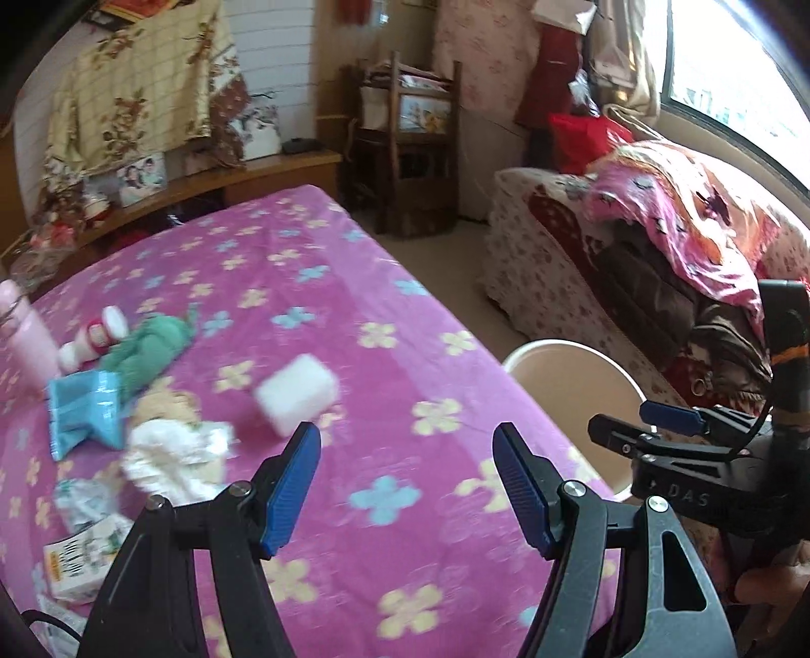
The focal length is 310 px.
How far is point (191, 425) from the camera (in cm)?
19.3
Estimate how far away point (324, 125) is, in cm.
132.6
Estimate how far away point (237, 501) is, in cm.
6.6
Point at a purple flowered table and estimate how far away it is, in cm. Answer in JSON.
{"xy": [355, 314], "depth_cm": 33.4}
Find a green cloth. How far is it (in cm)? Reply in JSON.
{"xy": [147, 350], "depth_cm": 22.9}
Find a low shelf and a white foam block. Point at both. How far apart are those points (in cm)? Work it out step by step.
Low shelf: at (223, 177), depth ~ 102.8 cm
White foam block: at (296, 393), depth ~ 21.9 cm
Difference in the image plane ~ 104.0 cm
Depth difference = 102.8 - 21.9 = 80.9 cm
Total distance = sqrt(difference in the image plane**2 + depth difference**2) = sqrt(104.0**2 + 80.9**2) = 131.8 cm
